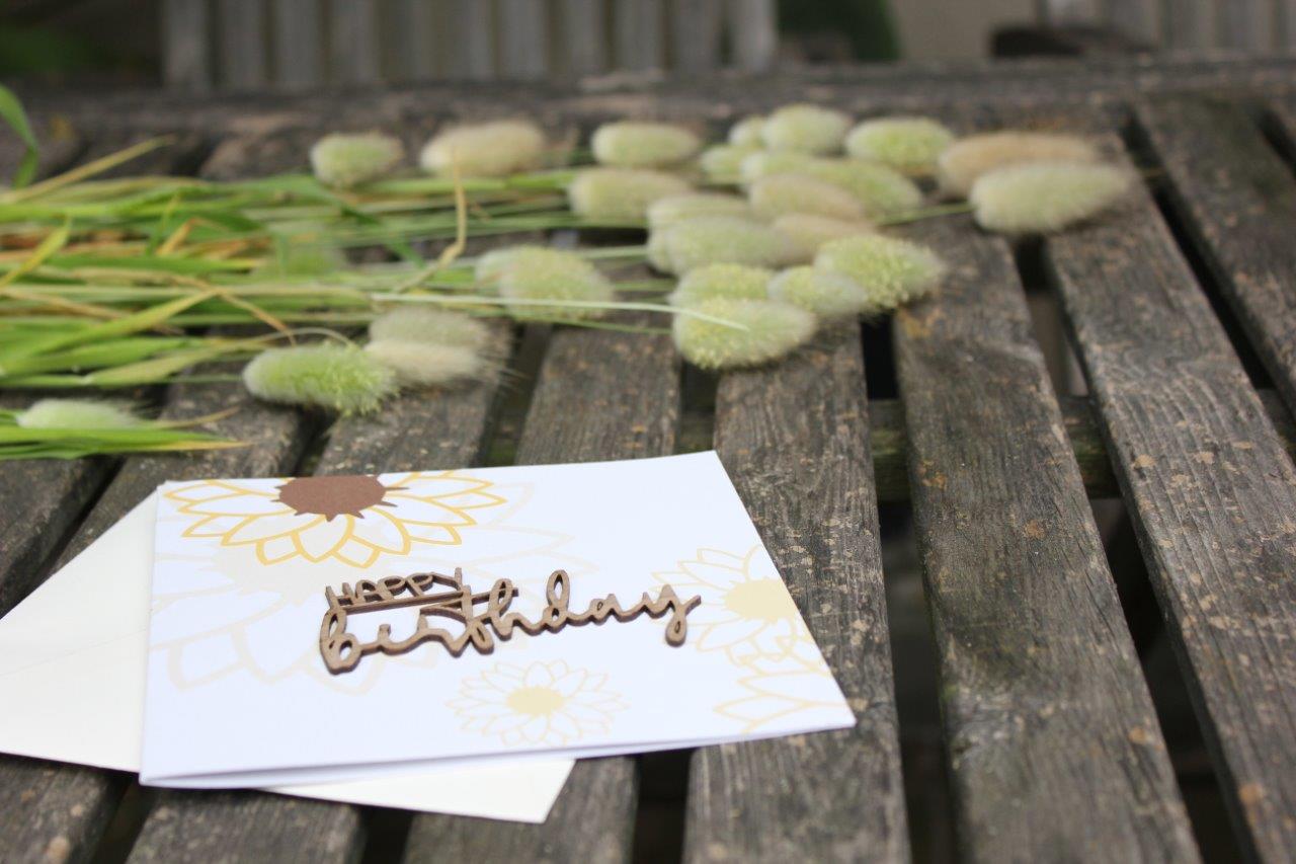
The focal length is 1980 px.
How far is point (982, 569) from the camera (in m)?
0.448
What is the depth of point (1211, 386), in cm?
52.4
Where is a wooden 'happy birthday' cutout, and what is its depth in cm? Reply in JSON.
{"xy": [471, 619], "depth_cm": 43.3}
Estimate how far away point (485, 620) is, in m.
0.434
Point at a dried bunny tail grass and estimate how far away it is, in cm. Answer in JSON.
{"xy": [1046, 194], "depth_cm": 63.0}
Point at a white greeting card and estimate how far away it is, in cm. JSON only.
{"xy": [468, 619], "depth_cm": 43.3}
